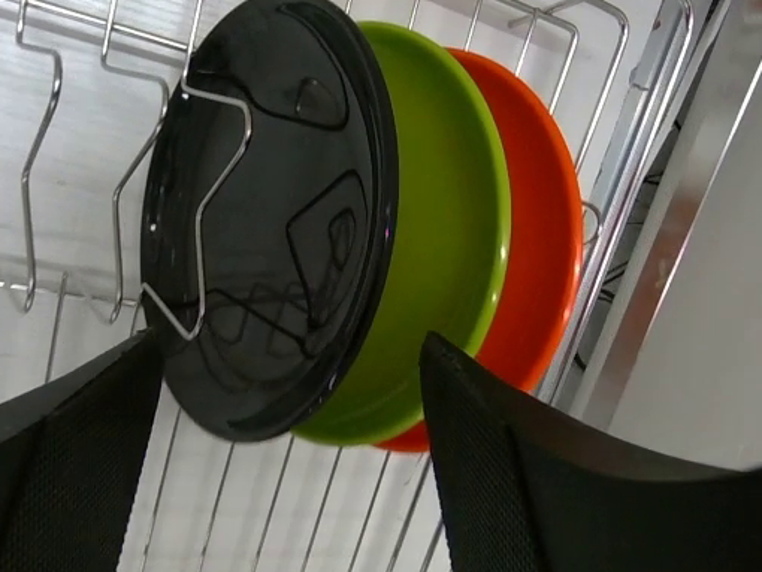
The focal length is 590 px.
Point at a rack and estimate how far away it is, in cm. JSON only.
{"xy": [286, 532], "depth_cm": 35.4}
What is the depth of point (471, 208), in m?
0.17
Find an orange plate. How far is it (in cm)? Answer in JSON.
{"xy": [538, 299], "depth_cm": 17.3}
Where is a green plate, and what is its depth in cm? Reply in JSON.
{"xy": [451, 239], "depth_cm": 17.4}
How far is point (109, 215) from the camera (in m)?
0.26
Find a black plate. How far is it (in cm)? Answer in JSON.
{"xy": [299, 224], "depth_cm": 17.5}
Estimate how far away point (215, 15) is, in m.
0.25
